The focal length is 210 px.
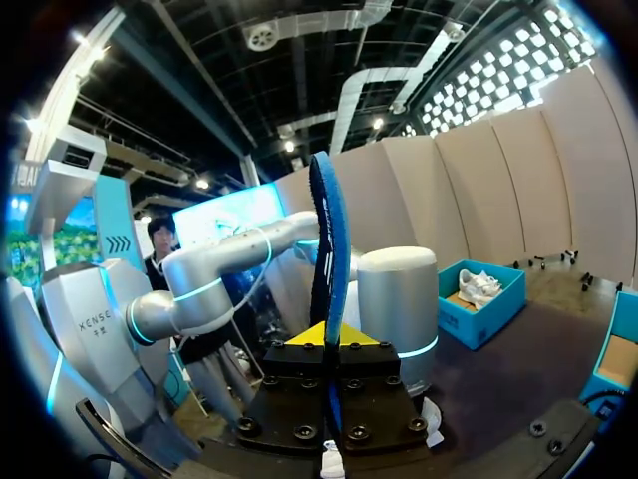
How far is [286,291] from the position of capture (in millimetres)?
2182

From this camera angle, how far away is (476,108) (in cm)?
321.1

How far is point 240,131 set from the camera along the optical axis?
4.45 meters

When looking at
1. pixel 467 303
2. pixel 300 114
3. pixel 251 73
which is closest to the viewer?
pixel 467 303

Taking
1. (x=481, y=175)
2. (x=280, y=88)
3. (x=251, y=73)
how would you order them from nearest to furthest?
(x=481, y=175)
(x=251, y=73)
(x=280, y=88)

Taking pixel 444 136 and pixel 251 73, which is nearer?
pixel 444 136

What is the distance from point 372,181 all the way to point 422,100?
495.0 centimetres

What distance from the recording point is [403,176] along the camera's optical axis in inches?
73.79

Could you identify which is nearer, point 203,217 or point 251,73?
point 203,217

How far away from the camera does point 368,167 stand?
1916 mm

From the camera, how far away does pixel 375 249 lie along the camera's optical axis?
2.04m

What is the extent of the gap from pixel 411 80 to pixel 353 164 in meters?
4.08

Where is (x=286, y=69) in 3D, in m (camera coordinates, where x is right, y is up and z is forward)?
(-0.950, 3.603, 3.091)

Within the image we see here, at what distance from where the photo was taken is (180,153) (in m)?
3.81

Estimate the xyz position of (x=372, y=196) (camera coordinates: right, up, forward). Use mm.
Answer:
(378, 477, 1959)

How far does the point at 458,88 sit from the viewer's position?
3.38 metres

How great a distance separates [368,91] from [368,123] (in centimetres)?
115.1

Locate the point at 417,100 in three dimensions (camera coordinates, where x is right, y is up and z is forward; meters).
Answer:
(2.460, 4.251, 4.705)

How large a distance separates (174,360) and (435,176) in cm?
342.3

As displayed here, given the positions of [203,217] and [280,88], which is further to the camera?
[280,88]

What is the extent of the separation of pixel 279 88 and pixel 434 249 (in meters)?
4.53

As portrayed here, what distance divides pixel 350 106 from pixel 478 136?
3.83 metres

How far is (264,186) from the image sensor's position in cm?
186.5
